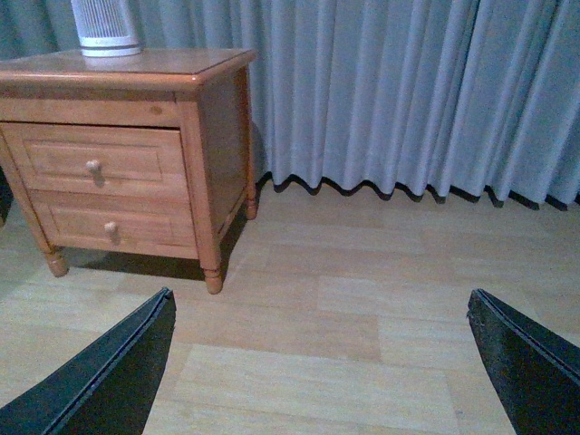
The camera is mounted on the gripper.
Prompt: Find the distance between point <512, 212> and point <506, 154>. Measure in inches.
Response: 9.3 in.

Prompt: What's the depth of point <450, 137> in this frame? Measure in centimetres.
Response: 106.3 cm.

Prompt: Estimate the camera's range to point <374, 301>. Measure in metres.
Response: 0.860 m.

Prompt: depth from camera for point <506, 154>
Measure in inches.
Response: 41.9 in.

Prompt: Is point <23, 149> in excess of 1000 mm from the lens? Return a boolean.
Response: False

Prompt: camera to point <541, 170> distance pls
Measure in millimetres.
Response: 1048 mm.

